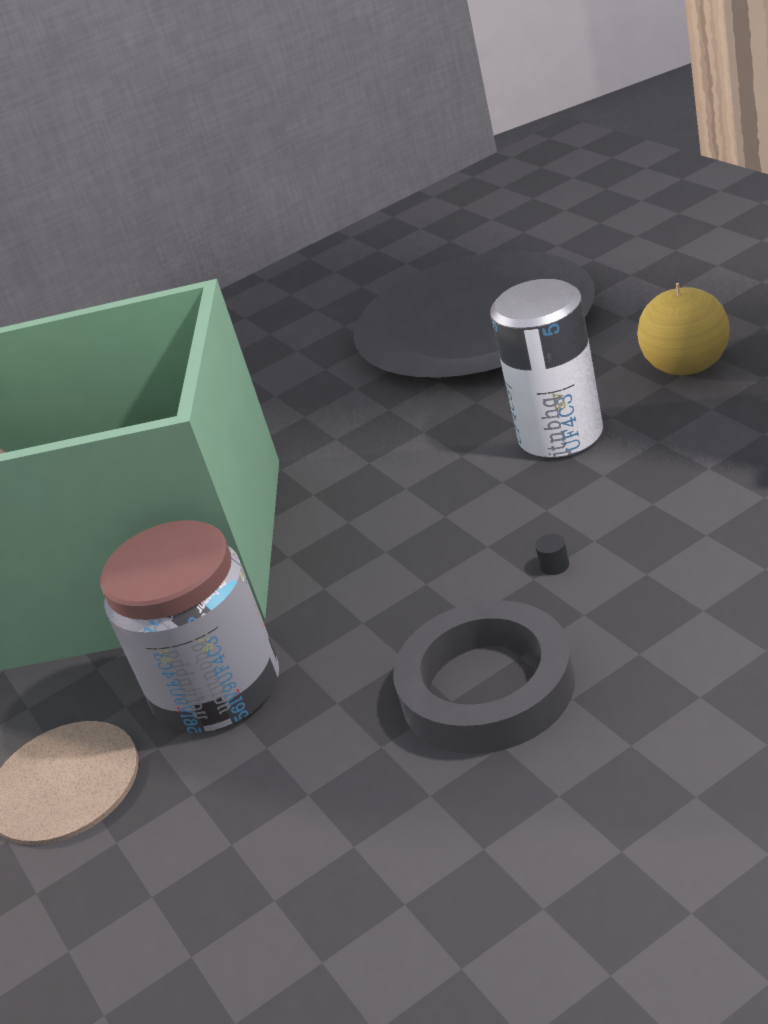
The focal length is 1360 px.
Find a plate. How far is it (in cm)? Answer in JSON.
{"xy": [453, 312], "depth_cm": 124.7}
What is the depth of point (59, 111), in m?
1.431
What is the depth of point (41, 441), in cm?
109.7
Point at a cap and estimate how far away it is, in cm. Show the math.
Location: (552, 554)
Endpoints: (548, 534), (556, 574)
Apparent size = sqrt((556 - 548)**2 + (574 - 534)**2) = 41 px
Actual size ~ 2.8 cm
Distance = focal length * actual size / apparent size = 1360 * 2.8 / 41 = 92.9 cm
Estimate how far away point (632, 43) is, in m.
4.074
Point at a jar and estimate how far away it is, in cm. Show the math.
Location: (189, 626)
Endpoints: (149, 528), (228, 725)
Apparent size = sqrt((228 - 149)**2 + (725 - 528)**2) = 212 px
Actual size ~ 13.6 cm
Distance = focal length * actual size / apparent size = 1360 * 13.6 / 212 = 87.2 cm
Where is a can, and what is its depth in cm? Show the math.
Location: (547, 367)
Endpoints: (531, 280), (563, 457)
Apparent size = sqrt((563 - 531)**2 + (457 - 280)**2) = 180 px
Actual size ~ 13.4 cm
Distance = focal length * actual size / apparent size = 1360 * 13.4 / 180 = 101.2 cm
